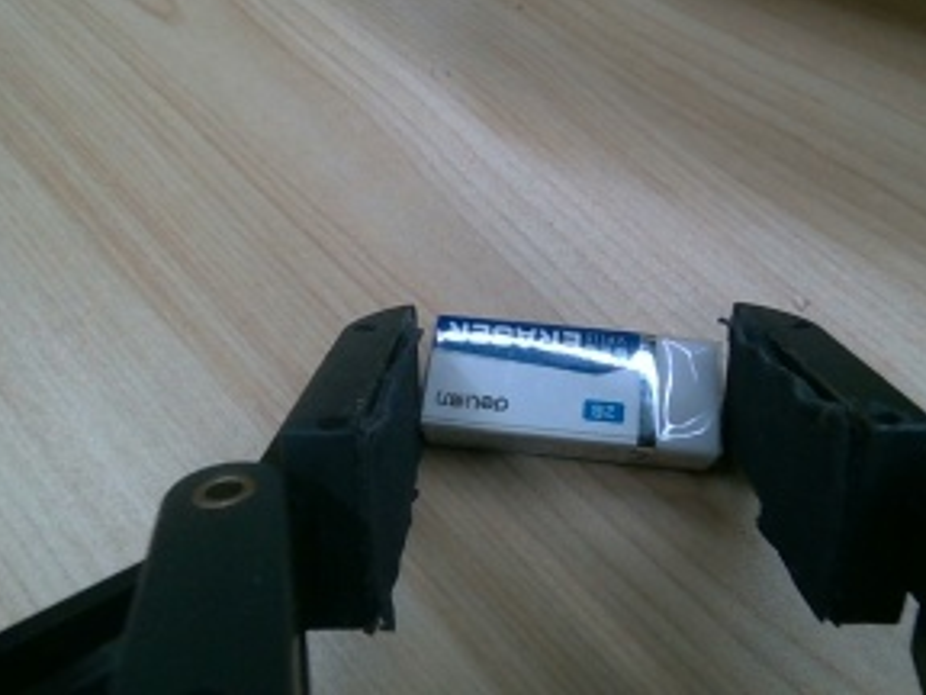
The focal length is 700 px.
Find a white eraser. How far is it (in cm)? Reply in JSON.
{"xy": [557, 390], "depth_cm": 10.2}
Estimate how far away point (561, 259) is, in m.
0.122
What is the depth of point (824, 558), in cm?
7.1
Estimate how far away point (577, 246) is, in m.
0.123
